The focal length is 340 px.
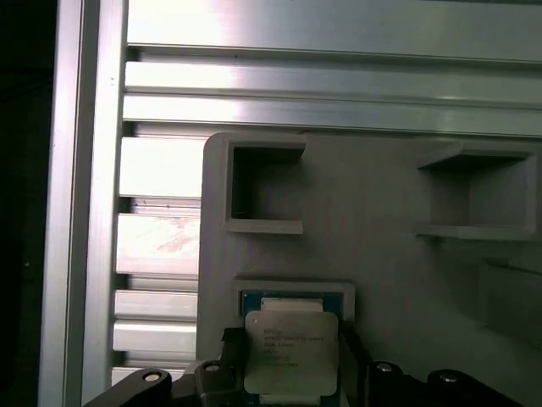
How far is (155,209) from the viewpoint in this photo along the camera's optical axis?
0.177m

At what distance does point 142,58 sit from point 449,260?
0.191 m

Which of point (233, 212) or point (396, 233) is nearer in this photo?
point (233, 212)

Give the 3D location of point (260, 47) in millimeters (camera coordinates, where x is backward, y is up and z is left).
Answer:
(-177, 84, 5)

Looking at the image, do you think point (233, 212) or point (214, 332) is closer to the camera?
point (233, 212)

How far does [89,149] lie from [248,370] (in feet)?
0.450

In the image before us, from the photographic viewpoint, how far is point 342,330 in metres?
0.147

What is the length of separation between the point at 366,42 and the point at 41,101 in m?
1.135

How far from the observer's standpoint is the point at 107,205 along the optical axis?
0.175 m

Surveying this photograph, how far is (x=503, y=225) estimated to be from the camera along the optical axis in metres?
0.142

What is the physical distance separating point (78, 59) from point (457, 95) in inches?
7.93

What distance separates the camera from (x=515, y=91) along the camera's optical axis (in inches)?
6.98

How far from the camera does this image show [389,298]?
0.168 meters

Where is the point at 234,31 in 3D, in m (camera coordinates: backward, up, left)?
(-0.177, 0.093, 0.019)

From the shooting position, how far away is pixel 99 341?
174 mm

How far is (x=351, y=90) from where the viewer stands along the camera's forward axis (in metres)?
0.177
